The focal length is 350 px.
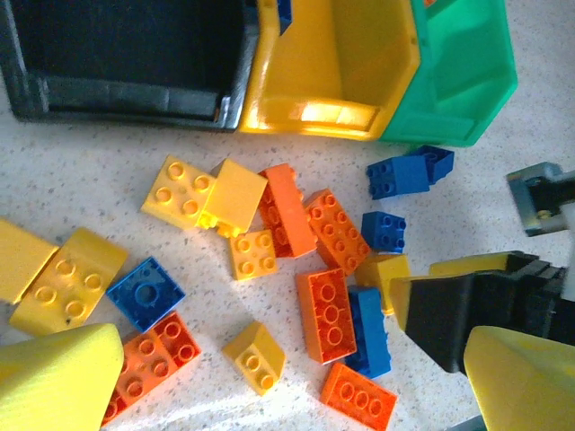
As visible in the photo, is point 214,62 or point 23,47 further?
point 214,62

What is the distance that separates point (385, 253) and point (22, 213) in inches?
9.88

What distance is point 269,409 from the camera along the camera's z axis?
0.25m

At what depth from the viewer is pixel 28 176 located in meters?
0.20

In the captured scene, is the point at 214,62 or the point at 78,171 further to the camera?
the point at 214,62

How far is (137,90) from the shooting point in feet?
0.63

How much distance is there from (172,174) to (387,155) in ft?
0.68

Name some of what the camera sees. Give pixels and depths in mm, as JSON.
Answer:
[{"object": "small yellow slope brick", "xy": [256, 356], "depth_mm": 215}]

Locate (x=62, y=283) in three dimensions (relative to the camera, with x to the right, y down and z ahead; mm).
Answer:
(-120, 36, 185)

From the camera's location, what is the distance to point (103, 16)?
0.23 m

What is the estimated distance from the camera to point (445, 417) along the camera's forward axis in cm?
32.4

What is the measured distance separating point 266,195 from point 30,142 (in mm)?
145

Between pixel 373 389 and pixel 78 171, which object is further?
pixel 373 389

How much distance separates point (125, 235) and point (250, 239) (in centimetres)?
8.1

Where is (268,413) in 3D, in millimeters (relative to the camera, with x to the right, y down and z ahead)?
(-14, 142, 248)

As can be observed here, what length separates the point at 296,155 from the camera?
28.3cm

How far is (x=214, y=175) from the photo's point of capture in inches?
9.08

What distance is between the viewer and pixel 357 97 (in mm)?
290
